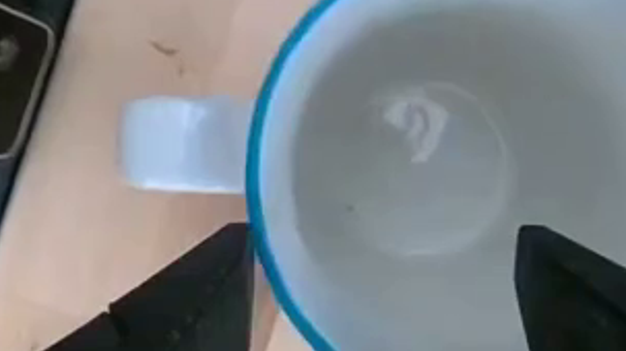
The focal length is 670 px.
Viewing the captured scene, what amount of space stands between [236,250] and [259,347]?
0.442 ft

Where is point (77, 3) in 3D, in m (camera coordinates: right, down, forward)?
(-0.077, -0.057, 0.218)

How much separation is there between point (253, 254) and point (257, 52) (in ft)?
0.405

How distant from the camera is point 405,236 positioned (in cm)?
16.4

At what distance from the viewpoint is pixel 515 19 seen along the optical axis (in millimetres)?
132

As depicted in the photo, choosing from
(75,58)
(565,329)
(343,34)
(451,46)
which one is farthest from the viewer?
(75,58)

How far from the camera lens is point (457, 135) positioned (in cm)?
16.2

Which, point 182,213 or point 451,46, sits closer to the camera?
point 451,46

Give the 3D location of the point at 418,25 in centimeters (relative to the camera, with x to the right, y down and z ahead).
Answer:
(2.2, -3.1, 13.8)

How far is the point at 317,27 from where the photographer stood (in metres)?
0.113

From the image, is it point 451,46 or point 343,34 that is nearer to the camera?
point 343,34

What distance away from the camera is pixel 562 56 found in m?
0.134

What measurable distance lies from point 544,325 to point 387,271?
6.5 cm

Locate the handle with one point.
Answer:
[176,145]

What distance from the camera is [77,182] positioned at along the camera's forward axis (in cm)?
22.0

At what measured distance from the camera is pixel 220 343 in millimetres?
84

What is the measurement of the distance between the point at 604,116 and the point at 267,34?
0.384 ft

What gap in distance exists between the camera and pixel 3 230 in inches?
8.70
